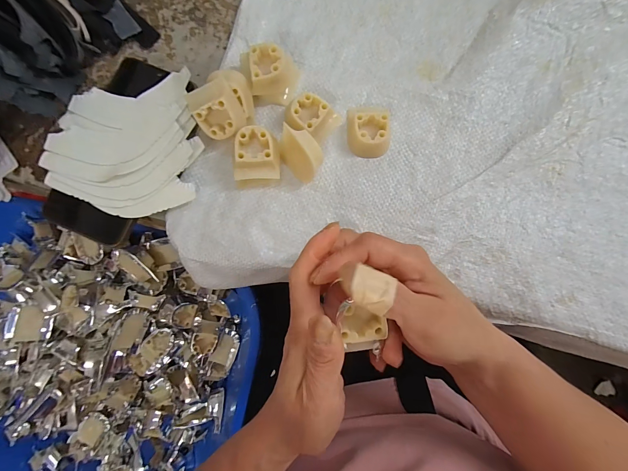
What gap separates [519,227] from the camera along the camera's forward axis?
263mm

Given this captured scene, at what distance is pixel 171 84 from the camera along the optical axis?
0.26 metres

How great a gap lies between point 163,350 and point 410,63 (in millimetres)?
411

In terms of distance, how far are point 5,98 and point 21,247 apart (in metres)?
0.32

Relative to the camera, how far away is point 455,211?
10.32 inches

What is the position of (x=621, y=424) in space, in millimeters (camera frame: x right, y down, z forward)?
(212, 130, 205)

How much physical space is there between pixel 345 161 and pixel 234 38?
0.16 metres

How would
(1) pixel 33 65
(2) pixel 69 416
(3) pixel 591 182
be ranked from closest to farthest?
(1) pixel 33 65 → (3) pixel 591 182 → (2) pixel 69 416

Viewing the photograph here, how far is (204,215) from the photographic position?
26.3cm

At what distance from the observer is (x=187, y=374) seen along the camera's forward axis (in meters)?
0.39

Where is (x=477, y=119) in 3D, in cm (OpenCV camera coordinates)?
(15.0, -10.7, 27.4)

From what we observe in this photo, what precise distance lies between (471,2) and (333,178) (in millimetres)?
219

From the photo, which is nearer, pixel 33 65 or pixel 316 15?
pixel 33 65

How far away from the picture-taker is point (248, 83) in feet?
0.84

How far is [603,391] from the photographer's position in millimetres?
914

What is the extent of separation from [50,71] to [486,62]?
0.39 metres

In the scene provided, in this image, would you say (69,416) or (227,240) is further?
(69,416)

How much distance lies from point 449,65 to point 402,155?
0.10m

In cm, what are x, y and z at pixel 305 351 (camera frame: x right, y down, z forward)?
(-0.5, 6.5, 16.7)

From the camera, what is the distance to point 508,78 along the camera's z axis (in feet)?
0.90

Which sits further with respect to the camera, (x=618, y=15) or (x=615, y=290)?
(x=618, y=15)

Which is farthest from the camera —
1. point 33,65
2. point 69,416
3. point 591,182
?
point 69,416

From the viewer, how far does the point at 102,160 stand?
254 millimetres
